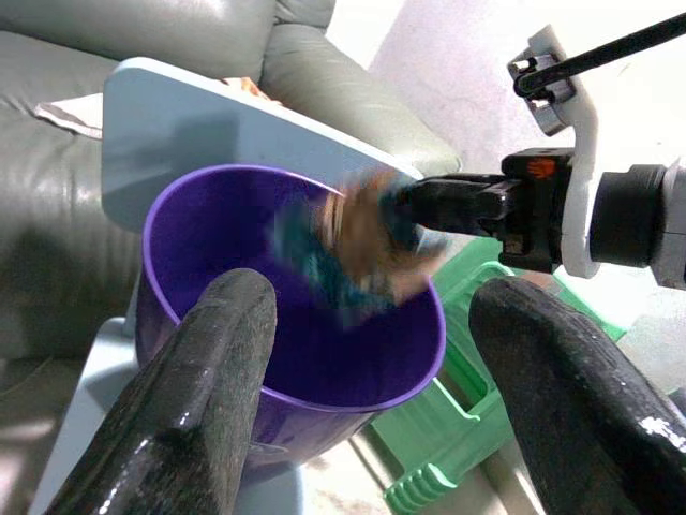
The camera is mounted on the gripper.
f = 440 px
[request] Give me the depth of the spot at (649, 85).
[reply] From the viewpoint of this photo, the spot at (649, 85) is 33.1 in away.
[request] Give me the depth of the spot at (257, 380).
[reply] From the viewpoint of this photo, the spot at (257, 380) is 3.5 in away.
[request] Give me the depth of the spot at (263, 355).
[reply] From the viewpoint of this photo, the spot at (263, 355) is 3.7 in away.
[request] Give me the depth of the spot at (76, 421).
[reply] From the viewpoint of this photo, the spot at (76, 421) is 18.5 in away.
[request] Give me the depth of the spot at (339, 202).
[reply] From the viewpoint of this photo, the spot at (339, 202) is 11.9 in away.
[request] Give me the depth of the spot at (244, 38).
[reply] From the viewpoint of this photo, the spot at (244, 38) is 35.9 in away.
